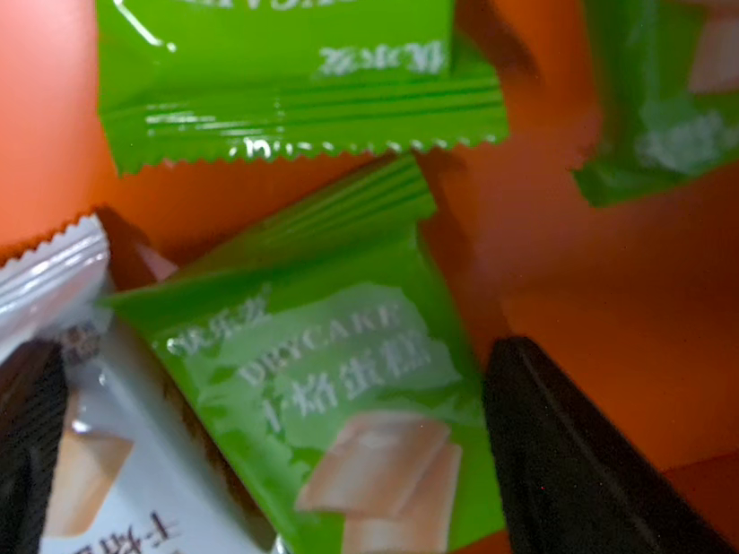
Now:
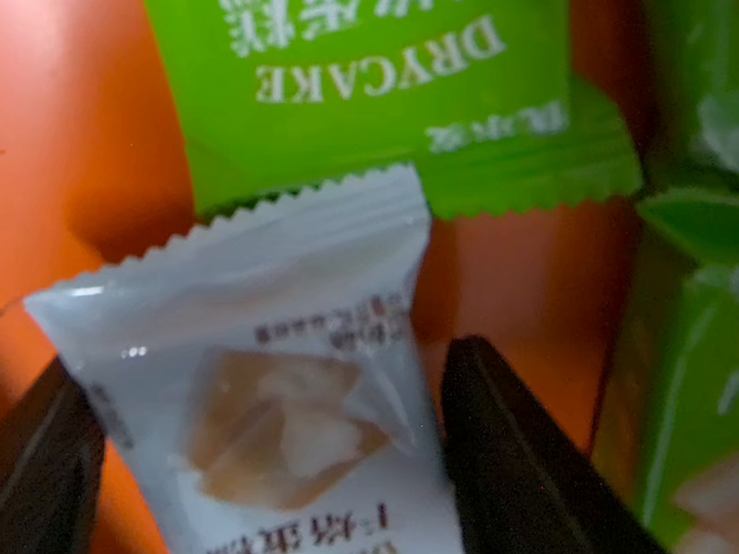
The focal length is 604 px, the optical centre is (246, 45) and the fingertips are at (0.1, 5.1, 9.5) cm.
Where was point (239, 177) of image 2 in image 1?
[144, 71]
